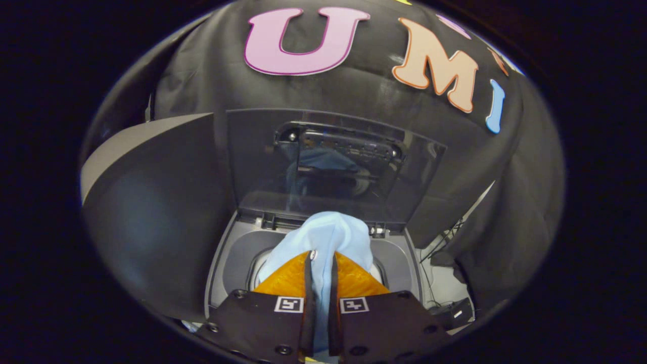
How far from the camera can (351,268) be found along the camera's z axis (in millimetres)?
107

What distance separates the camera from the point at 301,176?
9.74 inches

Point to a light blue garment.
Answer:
(328, 237)

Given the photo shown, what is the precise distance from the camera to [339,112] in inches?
13.83

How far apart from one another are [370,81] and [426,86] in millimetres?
154

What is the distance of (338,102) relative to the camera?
0.336 metres

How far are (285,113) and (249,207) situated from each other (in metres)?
0.200

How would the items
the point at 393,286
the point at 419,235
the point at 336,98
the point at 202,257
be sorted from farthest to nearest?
the point at 419,235
the point at 336,98
the point at 393,286
the point at 202,257

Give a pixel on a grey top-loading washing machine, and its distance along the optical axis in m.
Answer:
(232, 253), 0.227 m

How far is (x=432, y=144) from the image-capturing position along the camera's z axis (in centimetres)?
21.3

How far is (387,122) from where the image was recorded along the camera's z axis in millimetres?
363

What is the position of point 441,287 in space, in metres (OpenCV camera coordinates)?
(0.751, 0.736, 0.683)

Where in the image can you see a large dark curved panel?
[151, 212]

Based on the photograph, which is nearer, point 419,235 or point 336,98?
point 336,98

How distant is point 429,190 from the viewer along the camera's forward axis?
1.646 feet

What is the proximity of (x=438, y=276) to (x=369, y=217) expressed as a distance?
101.7cm

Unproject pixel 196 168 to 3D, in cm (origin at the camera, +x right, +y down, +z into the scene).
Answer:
(-18.6, -3.2, 18.1)

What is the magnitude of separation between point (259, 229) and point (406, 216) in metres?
0.291

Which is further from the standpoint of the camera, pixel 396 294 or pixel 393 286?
pixel 393 286

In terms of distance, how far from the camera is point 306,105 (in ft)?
1.116
